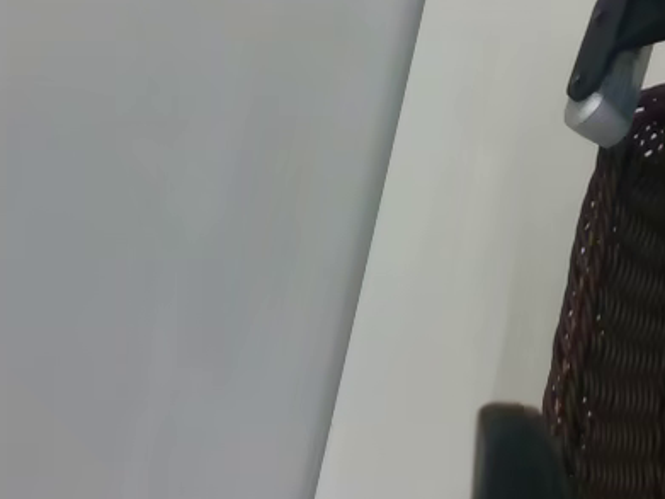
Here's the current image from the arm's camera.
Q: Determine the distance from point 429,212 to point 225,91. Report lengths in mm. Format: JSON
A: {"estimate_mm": 202}
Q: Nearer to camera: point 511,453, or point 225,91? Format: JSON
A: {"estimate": "point 511,453"}
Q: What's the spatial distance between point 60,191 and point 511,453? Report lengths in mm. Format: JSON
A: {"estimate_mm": 486}
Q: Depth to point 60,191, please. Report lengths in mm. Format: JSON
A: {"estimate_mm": 566}
